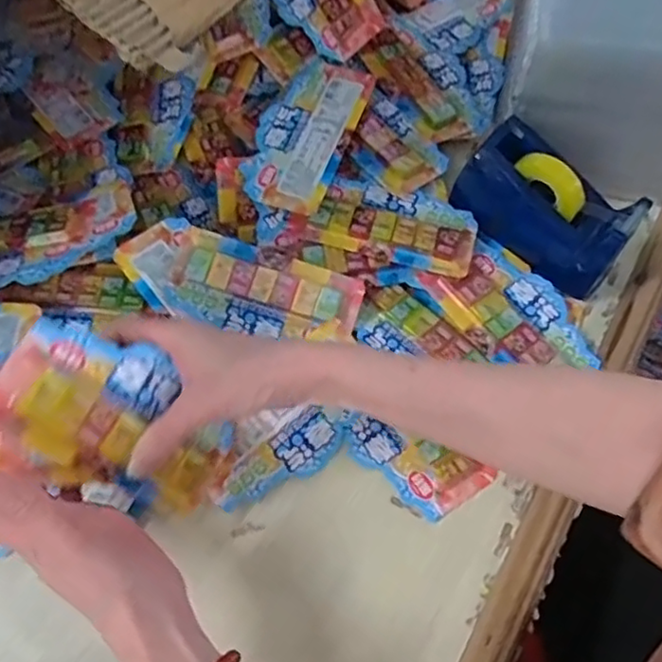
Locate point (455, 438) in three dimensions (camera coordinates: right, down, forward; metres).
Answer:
(0.071, 0.061, 0.360)

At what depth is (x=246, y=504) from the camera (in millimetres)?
439

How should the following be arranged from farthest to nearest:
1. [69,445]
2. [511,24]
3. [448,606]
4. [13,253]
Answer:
[511,24]
[13,253]
[448,606]
[69,445]

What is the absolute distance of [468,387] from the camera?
0.35 meters

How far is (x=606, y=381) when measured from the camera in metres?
0.34

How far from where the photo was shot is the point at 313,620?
41.5 cm

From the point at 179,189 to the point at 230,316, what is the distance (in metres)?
0.15

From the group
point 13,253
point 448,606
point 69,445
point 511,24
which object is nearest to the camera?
point 69,445

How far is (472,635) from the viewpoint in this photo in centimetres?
40.1

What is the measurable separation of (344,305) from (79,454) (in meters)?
0.22

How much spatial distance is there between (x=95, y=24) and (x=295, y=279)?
0.22m

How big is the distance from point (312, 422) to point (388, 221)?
6.62 inches

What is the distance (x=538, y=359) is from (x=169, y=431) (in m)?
0.27

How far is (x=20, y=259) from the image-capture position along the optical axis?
475 millimetres

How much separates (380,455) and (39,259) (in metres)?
0.29

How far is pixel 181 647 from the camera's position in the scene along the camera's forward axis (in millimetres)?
317

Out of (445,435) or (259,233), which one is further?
(259,233)

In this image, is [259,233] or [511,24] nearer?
[259,233]

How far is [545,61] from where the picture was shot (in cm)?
44.2

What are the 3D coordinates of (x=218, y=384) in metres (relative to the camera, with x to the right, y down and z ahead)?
(-0.064, 0.031, 0.363)

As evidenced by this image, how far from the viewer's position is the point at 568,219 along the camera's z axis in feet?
1.53

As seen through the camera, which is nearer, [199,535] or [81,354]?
[81,354]

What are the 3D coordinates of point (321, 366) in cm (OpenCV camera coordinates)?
(-0.5, 2.0, 36.5)
